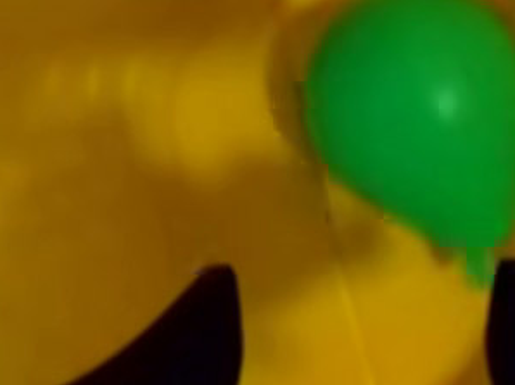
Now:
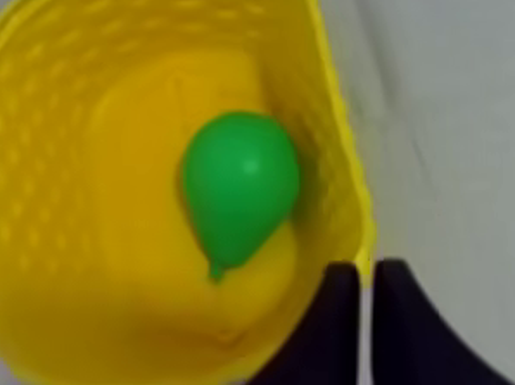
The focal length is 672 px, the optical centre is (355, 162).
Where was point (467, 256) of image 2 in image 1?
out of view
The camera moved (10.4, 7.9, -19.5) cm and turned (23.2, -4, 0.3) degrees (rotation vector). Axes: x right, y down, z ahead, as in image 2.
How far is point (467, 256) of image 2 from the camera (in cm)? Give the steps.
Same point in image 1: out of view, so can't triangulate
Depth ≈ 38.9 cm
